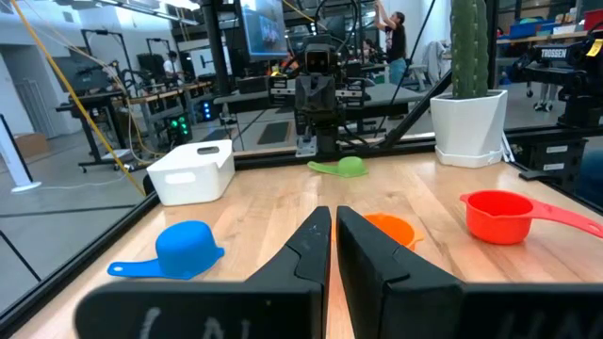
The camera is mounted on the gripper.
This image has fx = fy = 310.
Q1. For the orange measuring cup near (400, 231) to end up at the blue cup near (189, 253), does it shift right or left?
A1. left

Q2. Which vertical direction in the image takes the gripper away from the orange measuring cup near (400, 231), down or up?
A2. up

